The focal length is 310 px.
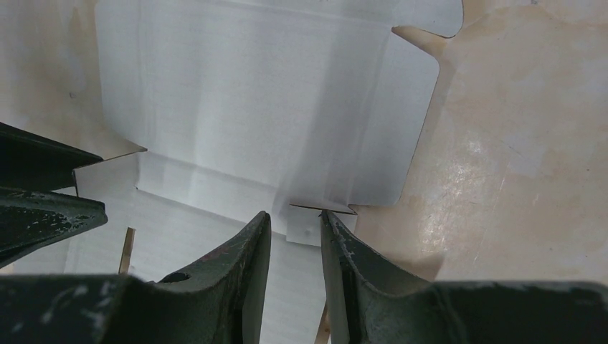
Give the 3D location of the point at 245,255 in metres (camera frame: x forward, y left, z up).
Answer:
(0.090, 0.017, -0.024)

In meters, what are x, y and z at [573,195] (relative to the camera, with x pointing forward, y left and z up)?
(0.124, -0.109, -0.009)

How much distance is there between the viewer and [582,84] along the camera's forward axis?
0.113m

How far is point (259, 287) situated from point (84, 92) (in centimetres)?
15.1

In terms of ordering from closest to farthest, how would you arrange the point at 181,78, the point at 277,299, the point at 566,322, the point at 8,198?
1. the point at 566,322
2. the point at 8,198
3. the point at 181,78
4. the point at 277,299

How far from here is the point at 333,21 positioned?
127 mm

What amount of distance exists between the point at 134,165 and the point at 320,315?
133 millimetres

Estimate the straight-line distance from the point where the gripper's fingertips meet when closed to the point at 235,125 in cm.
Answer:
5.3

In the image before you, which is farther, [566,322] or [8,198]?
[8,198]

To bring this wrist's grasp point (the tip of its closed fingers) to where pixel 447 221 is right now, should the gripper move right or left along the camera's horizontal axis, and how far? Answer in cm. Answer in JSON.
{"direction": "right", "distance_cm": 6.9}

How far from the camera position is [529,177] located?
12.6 centimetres

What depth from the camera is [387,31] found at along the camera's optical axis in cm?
12.4

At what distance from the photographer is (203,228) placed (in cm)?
17.3

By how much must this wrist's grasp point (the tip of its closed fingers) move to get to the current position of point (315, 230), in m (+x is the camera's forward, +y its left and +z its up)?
(0.007, -0.010, -0.008)

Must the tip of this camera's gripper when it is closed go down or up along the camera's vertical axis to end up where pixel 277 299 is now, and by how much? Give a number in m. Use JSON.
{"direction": "down", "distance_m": 0.051}

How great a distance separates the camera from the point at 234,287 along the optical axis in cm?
7.0

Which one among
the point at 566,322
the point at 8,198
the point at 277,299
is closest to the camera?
the point at 566,322

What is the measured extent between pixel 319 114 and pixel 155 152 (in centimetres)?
9.4

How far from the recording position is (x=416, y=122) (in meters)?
0.131

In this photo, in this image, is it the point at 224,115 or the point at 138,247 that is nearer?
the point at 224,115

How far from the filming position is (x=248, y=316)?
0.281 feet

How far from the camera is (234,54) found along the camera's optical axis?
141 millimetres

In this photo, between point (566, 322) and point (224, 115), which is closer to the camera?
point (566, 322)

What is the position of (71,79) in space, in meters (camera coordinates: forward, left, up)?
(0.171, 0.130, 0.053)

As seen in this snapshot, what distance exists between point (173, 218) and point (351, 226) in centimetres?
10.1

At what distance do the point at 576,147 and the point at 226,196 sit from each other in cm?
15.5

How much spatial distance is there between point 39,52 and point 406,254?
0.741ft
